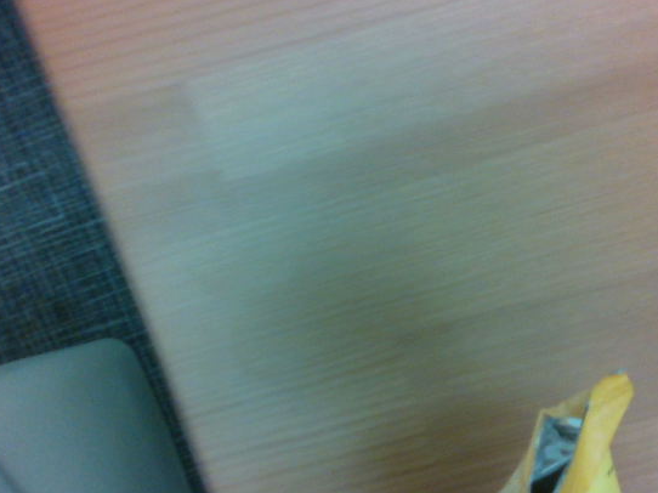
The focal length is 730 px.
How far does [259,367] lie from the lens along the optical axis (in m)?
0.444

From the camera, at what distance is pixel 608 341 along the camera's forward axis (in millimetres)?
436

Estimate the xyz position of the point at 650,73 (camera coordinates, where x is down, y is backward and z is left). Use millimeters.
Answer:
(-101, -434, -187)

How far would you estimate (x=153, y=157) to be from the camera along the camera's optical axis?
0.445 m

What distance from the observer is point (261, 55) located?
44.1cm

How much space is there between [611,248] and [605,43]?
12.0 cm

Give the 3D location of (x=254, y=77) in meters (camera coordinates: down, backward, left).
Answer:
(-0.101, -0.442, 0.044)

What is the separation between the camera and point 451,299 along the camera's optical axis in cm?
43.9

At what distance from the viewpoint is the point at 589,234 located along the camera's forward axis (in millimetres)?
436

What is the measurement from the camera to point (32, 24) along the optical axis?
447 millimetres

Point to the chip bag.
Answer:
(573, 468)

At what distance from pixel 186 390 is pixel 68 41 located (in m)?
0.220

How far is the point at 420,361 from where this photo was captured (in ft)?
1.445

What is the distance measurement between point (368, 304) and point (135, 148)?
6.62 inches
